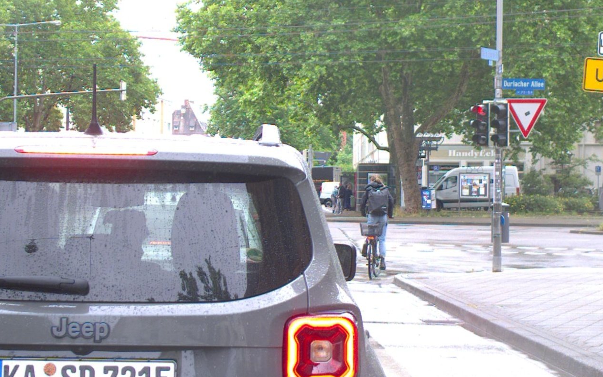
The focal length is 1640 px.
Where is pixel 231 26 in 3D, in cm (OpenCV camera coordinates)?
(-314, -728, 7394)

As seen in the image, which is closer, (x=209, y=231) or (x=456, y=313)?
(x=209, y=231)

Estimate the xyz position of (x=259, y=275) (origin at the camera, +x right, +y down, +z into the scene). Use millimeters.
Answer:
(-113, 236, 4431)

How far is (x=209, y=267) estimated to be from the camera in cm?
456

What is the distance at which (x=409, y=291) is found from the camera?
24.0 metres

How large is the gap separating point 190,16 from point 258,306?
2837 inches

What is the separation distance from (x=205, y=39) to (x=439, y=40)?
1163 cm

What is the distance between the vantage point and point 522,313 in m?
19.0

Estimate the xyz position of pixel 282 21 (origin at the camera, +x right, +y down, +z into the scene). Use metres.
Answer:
(-0.83, -7.42, 73.16)

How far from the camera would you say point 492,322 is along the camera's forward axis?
1857 centimetres

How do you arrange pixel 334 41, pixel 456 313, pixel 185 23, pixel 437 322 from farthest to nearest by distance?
pixel 185 23 > pixel 334 41 > pixel 456 313 > pixel 437 322

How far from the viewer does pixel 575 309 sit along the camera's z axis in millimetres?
19407

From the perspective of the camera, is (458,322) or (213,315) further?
(458,322)

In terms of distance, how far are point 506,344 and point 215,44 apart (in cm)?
5866

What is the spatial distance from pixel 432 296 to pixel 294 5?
160 feet

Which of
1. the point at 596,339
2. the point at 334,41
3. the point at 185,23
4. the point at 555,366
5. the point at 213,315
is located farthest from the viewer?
the point at 185,23

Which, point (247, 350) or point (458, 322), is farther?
point (458, 322)

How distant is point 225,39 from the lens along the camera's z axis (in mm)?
73847

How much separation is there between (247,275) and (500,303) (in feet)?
54.1

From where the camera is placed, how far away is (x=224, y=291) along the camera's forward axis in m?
4.34

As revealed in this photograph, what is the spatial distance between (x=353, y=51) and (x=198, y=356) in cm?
6710

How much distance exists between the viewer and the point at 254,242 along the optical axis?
14.7ft

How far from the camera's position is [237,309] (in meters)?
4.34
